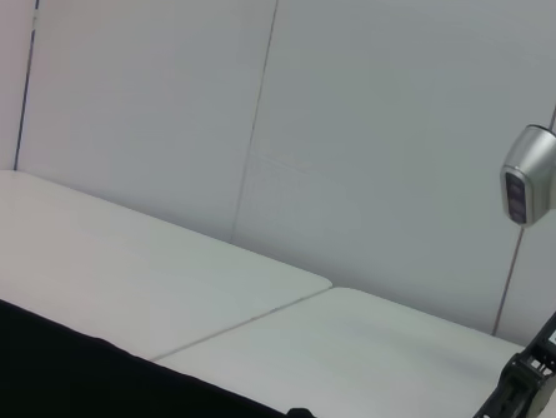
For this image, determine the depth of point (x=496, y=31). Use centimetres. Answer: 83.2
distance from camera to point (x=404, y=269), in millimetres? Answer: 905
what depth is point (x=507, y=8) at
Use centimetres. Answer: 82.5
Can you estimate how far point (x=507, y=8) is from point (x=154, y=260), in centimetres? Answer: 47.9
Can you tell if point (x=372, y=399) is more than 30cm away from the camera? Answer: Yes.
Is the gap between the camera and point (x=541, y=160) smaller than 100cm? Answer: Yes.
